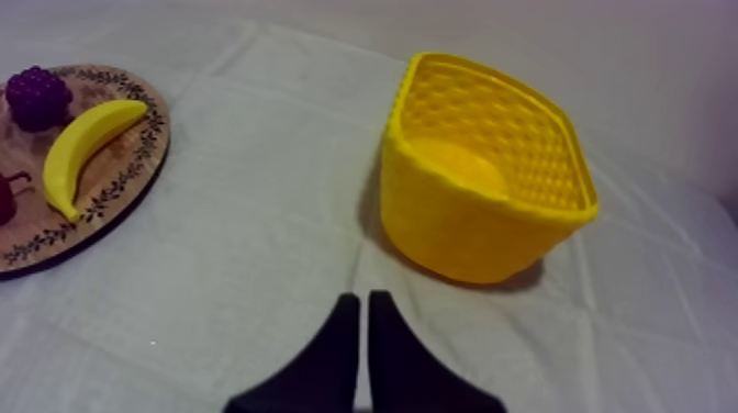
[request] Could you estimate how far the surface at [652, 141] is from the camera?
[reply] about 63.2 cm
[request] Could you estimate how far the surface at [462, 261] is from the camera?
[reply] about 32.4 cm
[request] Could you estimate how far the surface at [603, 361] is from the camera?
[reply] about 33.0 cm
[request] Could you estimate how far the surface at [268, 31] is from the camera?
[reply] about 58.1 cm
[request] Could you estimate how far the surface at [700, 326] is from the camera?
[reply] about 39.9 cm
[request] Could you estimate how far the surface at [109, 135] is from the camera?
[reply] about 33.7 cm
